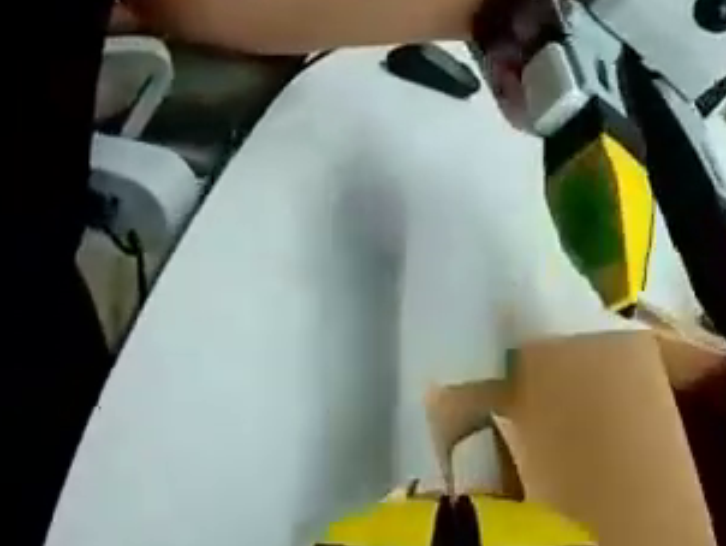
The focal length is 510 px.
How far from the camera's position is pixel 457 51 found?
63.7 cm

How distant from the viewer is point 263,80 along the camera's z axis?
0.70m

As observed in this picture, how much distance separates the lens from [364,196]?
30.1 cm

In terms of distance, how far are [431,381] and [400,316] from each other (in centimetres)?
3.7

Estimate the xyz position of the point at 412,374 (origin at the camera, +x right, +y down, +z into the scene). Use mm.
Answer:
(20, 43, 211)

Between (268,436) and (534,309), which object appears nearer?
(268,436)

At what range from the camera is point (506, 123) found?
1.537 feet

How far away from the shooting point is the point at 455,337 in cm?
23.3

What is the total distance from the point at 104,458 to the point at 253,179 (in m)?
0.18

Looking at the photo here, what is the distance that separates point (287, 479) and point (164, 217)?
0.905ft

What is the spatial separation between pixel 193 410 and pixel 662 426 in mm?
151

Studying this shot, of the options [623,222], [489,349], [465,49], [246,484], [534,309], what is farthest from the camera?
[465,49]

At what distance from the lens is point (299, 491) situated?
0.16 metres

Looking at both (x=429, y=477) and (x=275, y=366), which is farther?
(x=275, y=366)

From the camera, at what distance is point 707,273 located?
0.16 metres

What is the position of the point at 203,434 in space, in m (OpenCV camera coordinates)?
(-0.057, 0.055, 0.165)

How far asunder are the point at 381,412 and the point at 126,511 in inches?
4.05

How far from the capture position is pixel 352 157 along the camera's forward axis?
0.33 meters

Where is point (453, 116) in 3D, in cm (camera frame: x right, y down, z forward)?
(7.9, -14.3, 44.2)

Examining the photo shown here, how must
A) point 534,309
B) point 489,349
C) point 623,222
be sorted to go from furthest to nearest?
point 534,309 → point 489,349 → point 623,222

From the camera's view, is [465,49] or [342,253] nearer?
[342,253]

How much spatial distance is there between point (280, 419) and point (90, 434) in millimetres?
70

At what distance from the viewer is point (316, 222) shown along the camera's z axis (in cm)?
27.0
